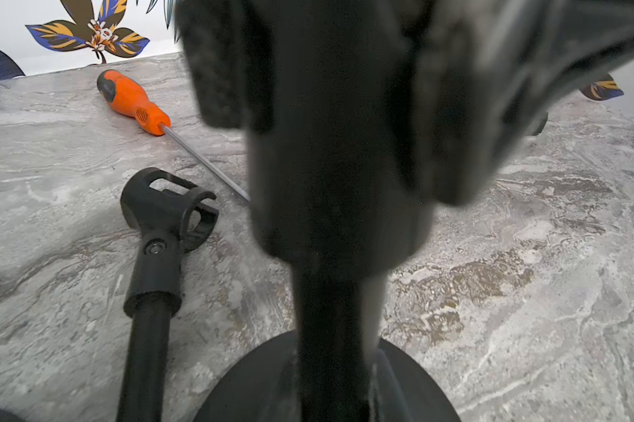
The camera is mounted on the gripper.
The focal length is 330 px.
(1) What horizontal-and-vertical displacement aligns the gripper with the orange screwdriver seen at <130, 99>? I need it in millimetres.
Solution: left 191 millimetres and up 13 millimetres
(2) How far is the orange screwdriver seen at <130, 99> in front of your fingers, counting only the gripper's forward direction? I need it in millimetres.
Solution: 246 millimetres
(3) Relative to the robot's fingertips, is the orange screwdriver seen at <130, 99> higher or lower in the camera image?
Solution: higher
